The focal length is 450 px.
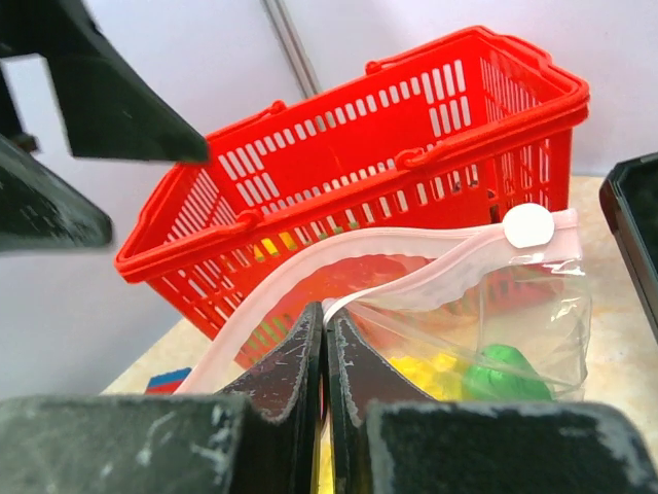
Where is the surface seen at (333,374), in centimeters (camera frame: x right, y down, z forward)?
(0.1, 2.6, 9.2)

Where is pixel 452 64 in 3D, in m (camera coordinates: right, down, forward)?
(0.169, -0.248, 0.600)

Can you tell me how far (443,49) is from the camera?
0.59 metres

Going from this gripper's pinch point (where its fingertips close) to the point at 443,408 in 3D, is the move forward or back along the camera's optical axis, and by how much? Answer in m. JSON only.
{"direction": "back", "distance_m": 0.116}

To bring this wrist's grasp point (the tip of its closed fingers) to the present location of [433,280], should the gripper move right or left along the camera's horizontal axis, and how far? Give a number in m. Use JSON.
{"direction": "right", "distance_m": 0.035}

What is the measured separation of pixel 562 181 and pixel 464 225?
93 millimetres

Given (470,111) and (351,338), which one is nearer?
(351,338)

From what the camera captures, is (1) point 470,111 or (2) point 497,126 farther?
(1) point 470,111

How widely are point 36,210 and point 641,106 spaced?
67.7cm

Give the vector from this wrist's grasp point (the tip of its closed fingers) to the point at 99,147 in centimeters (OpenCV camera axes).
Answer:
(-11.8, -7.3, 8.2)

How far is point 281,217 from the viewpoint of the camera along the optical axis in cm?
38.3

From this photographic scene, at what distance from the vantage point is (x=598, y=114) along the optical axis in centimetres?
60.8

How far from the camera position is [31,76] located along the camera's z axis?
619 millimetres

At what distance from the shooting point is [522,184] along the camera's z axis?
15.39 inches

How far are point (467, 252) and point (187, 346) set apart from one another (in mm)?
623

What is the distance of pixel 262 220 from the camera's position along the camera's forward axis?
1.272ft

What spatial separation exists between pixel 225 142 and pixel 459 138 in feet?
1.33

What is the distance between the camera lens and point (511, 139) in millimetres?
347

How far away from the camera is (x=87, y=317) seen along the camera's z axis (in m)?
0.72

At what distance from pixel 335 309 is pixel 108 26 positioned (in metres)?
0.72

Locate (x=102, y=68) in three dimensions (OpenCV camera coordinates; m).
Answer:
(-0.108, -0.085, 0.213)

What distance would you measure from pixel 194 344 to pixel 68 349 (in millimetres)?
208

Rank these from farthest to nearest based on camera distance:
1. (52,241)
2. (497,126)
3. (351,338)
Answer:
(497,126) > (52,241) > (351,338)

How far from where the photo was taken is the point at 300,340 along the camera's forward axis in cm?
10.8

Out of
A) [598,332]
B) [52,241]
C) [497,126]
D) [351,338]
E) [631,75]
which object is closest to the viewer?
[351,338]

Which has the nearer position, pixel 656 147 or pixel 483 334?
pixel 483 334

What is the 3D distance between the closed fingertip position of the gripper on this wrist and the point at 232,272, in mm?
301
